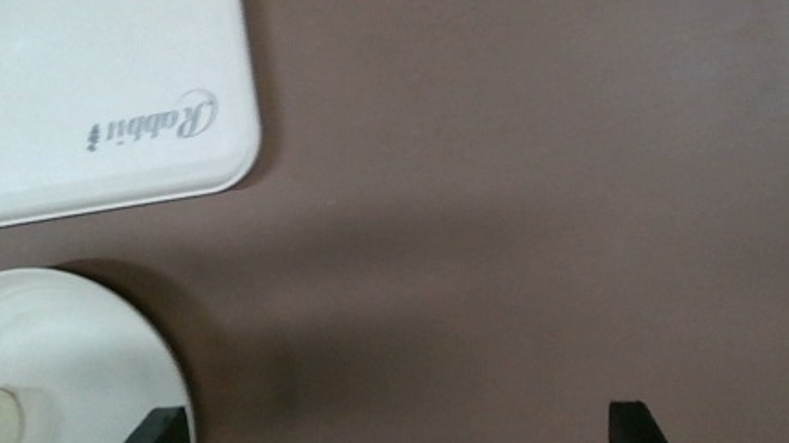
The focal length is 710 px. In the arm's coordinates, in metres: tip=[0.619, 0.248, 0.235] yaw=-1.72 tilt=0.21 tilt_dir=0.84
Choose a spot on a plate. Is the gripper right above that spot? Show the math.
Plate: pixel (59, 357)
Where the gripper would land: (498, 262)
Error right in the image ~ -0.272 m
Error up in the image ~ -0.060 m
Image right, in the arm's axes = (cos(yaw), sin(yaw)) = (cos(-1.72), sin(-1.72)) = (-0.149, -0.989)
Image up, in the arm's axes = (-sin(yaw), cos(yaw)) = (0.989, -0.149)
Move = error right * image right + error up * image up = -0.272 * (-0.149, -0.989) + (-0.060) * (0.989, -0.149) = (-0.019, 0.278) m
New position = tip + move = (0.619, 0.248) + (-0.019, 0.278) = (0.600, 0.526) m
Distance to move = sqrt((-0.019)**2 + 0.278**2) = 0.279 m
Lined up (within 0.02 m)? 0.279 >= 0.02, so no
